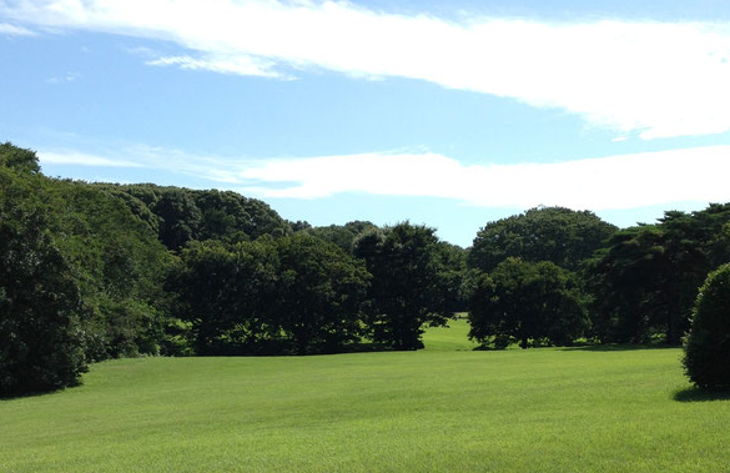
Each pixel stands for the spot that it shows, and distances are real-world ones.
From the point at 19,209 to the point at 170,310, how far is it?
31.9 meters

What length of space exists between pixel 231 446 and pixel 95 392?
21.5 metres

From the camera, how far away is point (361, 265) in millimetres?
65239

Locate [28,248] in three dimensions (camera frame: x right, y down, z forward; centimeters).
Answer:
(-1587, 59, 3135)

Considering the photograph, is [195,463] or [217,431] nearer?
[195,463]

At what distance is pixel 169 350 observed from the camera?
61.1 metres

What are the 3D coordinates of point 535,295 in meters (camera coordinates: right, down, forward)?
(15.78, 5.41, 60.93)

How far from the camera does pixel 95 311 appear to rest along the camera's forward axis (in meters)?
34.9

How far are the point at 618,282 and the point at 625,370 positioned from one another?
30.5 m

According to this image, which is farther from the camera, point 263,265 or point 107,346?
point 263,265

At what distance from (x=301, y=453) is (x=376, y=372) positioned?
67.7 ft

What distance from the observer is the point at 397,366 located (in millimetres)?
36235

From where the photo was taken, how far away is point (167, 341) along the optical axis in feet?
201

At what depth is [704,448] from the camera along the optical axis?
9.52 metres

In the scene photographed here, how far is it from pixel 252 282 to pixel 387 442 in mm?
50836

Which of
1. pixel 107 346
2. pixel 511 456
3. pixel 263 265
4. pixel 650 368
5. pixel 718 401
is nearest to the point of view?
pixel 511 456

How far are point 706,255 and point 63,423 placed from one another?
4258 cm

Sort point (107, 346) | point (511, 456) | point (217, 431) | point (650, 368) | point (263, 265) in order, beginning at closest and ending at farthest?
1. point (511, 456)
2. point (217, 431)
3. point (650, 368)
4. point (107, 346)
5. point (263, 265)

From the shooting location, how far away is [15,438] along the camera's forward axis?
1869cm

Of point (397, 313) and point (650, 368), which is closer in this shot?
point (650, 368)

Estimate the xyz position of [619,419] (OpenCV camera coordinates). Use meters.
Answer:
(4.78, 3.45, 12.41)

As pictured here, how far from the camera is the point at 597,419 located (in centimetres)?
1268

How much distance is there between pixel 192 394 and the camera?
1080 inches
